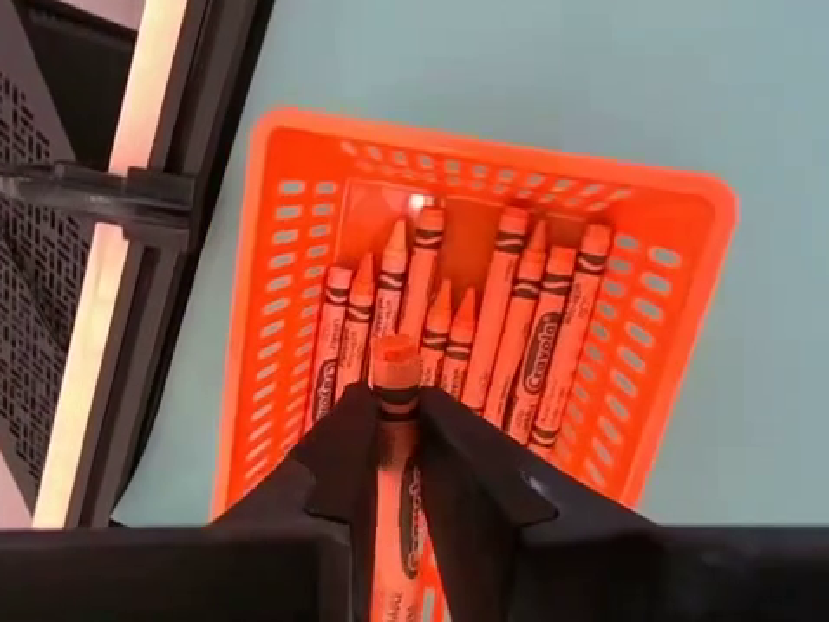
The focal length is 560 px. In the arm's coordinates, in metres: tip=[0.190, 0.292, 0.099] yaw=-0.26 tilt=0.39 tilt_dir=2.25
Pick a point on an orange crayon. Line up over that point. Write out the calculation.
Orange crayon: at (396, 371)
Spot straight below the gripper: (456, 344)
Error right in the picture ≈ 0.002 m
Error up in the picture ≈ 0.011 m (measured parallel to the ground, though from here the point appears below the landing spot)
Picture right, in the arm's axes = (cos(yaw), sin(yaw)) = (cos(-0.26), sin(-0.26)) = (0.966, -0.257)
Picture up, in the arm's axes = (-sin(yaw), cos(yaw)) = (0.257, 0.966)
Move = error right × picture right + error up × picture up = 0.002 × (0.966, -0.257) + 0.011 × (0.257, 0.966) = (0.005, 0.010) m
Goal = tip + move = (0.190, 0.292) + (0.005, 0.010) = (0.195, 0.302) m
Length of the move = √(0.005² + 0.010²) = 0.011 m
Lined up before the move (within 0.02 m)? 0.011 < 0.02, so yes
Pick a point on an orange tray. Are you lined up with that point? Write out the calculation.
Orange tray: at (652, 193)
Spot straight below the gripper: (456, 344)
Error right in the picture ≈ 0.049 m
Error up in the picture ≈ 0.044 m
Picture right, in the arm's axes = (cos(yaw), sin(yaw)) = (cos(-0.26), sin(-0.26)) = (0.966, -0.257)
Picture up, in the arm's axes = (-sin(yaw), cos(yaw)) = (0.257, 0.966)
Move = error right × picture right + error up × picture up = 0.049 × (0.966, -0.257) + 0.044 × (0.257, 0.966) = (0.059, 0.030) m
Goal = tip + move = (0.190, 0.292) + (0.059, 0.030) = (0.249, 0.322) m
Length of the move = √(0.059² + 0.030²) = 0.066 m
Lined up (within 0.02 m)? 0.066 ≥ 0.02, so no
